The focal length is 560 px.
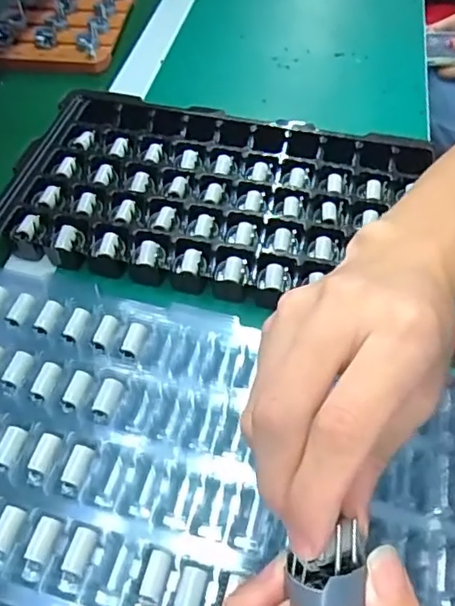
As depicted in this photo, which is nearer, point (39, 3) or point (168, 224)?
point (168, 224)

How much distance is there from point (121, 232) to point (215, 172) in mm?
106

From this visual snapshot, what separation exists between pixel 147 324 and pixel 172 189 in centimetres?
15.1

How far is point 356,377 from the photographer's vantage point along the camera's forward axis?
0.18 m

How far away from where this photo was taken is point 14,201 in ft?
1.46

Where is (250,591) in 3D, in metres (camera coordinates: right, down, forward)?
(0.008, 0.099, 0.195)

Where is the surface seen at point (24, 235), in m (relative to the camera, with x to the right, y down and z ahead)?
(-0.158, -0.053, 0.436)

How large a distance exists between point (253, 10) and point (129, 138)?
32.9 cm

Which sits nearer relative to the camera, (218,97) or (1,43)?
(1,43)

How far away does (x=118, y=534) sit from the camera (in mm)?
291

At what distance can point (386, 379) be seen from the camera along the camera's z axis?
0.593ft

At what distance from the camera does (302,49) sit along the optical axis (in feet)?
2.45

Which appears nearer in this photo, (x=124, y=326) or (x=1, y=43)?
(x=124, y=326)

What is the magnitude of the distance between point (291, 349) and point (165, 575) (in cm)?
15.5

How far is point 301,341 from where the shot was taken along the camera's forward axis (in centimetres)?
19.0

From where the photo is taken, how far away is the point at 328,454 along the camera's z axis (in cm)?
17.8

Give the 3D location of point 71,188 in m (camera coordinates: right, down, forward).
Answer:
(-0.130, -0.096, 0.463)

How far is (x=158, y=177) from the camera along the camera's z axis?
1.557ft

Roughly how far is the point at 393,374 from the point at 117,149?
1.287 feet

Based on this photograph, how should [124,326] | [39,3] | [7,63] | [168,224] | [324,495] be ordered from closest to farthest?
[324,495]
[124,326]
[168,224]
[7,63]
[39,3]

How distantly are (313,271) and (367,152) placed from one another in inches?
6.03

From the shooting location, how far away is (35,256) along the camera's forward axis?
0.45 metres

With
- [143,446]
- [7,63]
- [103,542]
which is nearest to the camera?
[103,542]
